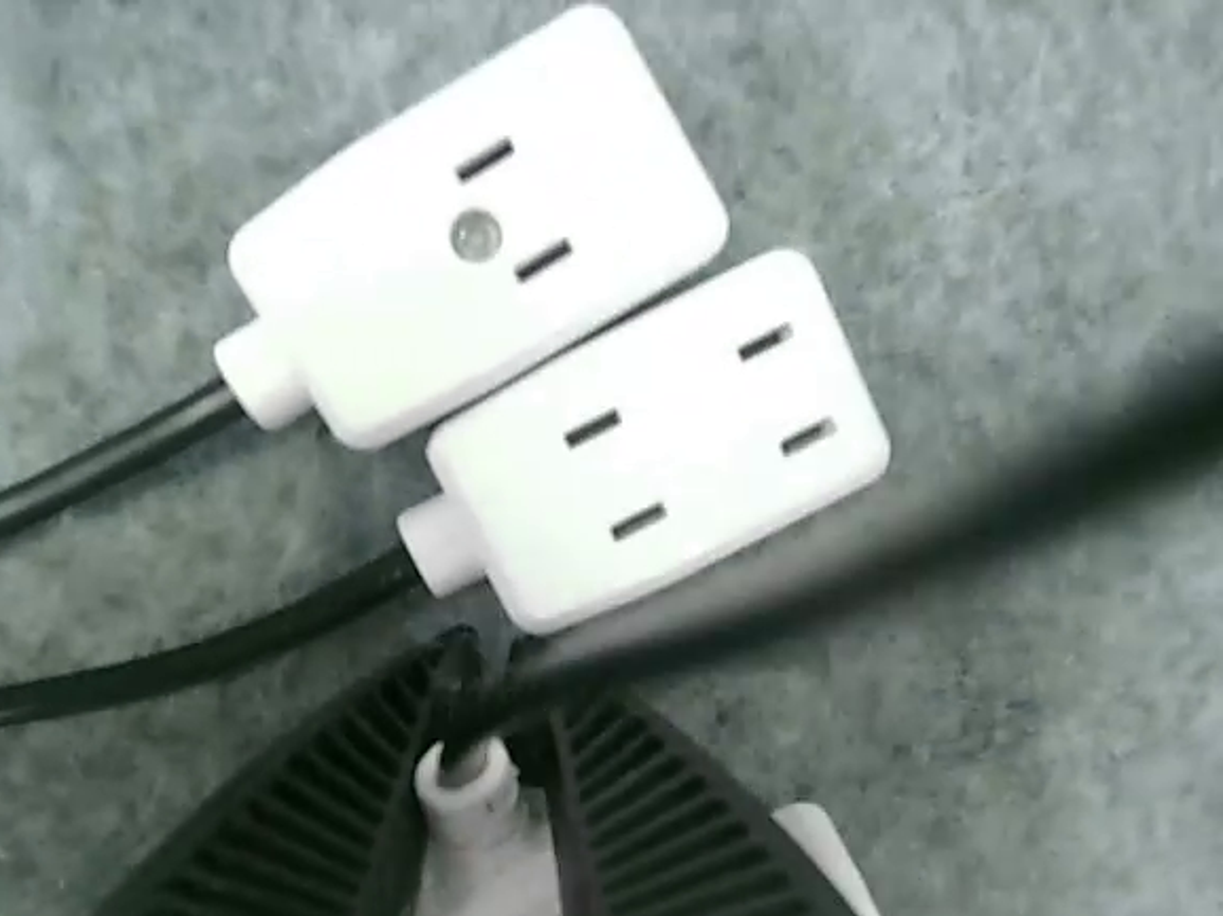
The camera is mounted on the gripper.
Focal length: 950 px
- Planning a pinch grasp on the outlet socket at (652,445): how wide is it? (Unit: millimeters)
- approx. 29mm
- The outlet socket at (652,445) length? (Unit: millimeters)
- approx. 46mm
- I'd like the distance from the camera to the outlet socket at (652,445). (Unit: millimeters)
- approx. 106mm
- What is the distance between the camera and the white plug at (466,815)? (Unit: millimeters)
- approx. 106mm
